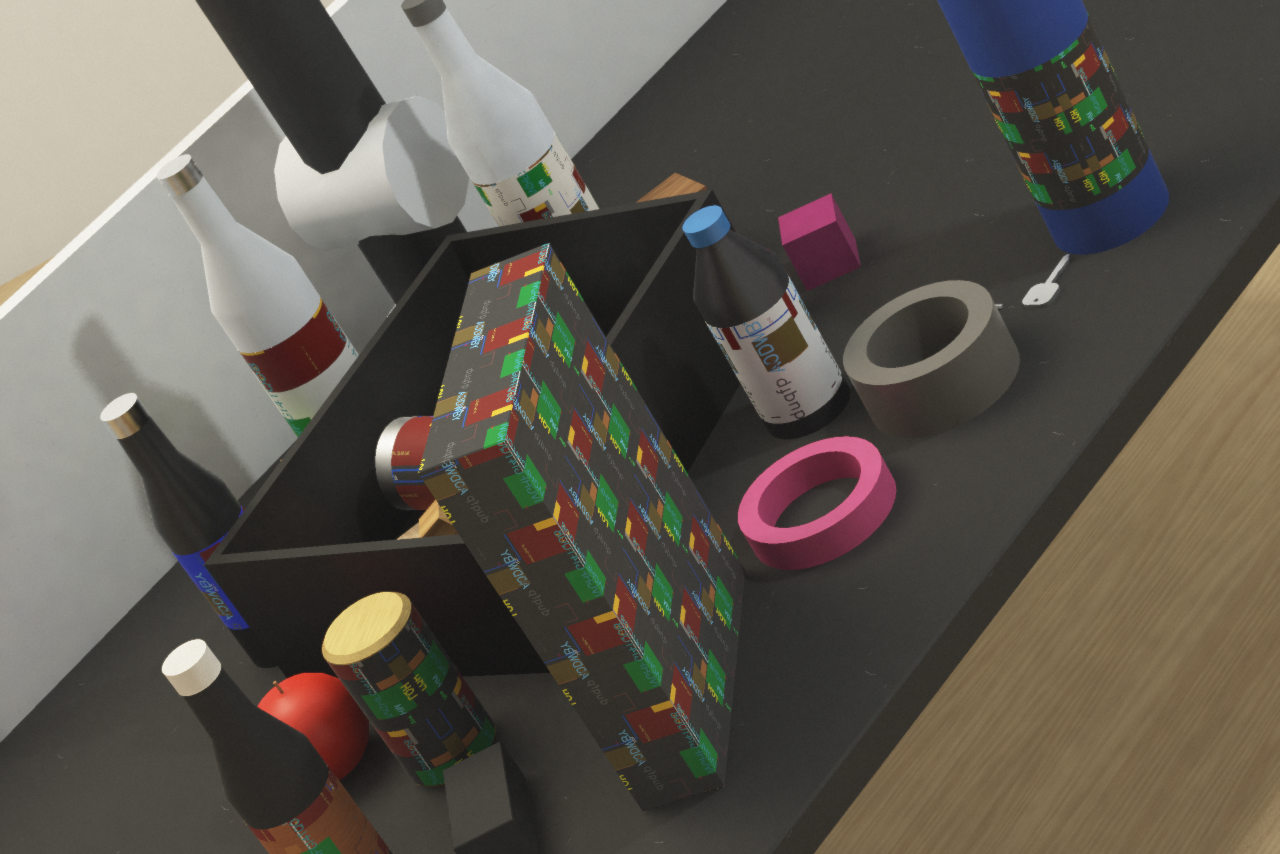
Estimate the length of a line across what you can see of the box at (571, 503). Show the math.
Physical size ~ 31.6 cm
Edge pixels: (460, 318), (726, 762)
Apparent size = sqrt((726 - 460)**2 + (762 - 318)**2) = 518 px
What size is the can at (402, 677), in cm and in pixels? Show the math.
Physical size ~ 12.3 cm
Edge pixels: (351, 606), (461, 760)
Apparent size = sqrt((461 - 351)**2 + (760 - 606)**2) = 189 px
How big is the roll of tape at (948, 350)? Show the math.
Physical size ~ 10.9 cm
Edge pixels: (859, 396), (1004, 323)
Apparent size = sqrt((1004 - 859)**2 + (396 - 323)**2) = 162 px
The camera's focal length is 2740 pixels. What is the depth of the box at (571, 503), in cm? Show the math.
Distance from the camera = focal length * physical size / apparent size = 2740 * 31.6 / 518 = 167.2 cm
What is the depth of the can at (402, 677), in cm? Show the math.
Distance from the camera = focal length * physical size / apparent size = 2740 * 12.3 / 189 = 178.3 cm
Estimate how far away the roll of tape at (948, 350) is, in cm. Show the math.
Distance from the camera = focal length * physical size / apparent size = 2740 * 10.9 / 162 = 184.4 cm
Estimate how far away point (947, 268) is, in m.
2.014
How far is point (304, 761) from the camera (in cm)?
163.9
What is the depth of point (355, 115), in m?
2.155
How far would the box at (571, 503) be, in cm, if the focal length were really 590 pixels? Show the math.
Distance from the camera = focal length * physical size / apparent size = 590 * 31.6 / 518 = 36.0 cm
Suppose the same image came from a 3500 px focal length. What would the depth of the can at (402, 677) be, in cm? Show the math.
Distance from the camera = focal length * physical size / apparent size = 3500 * 12.3 / 189 = 227.8 cm
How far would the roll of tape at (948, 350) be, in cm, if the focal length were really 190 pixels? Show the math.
Distance from the camera = focal length * physical size / apparent size = 190 * 10.9 / 162 = 12.8 cm
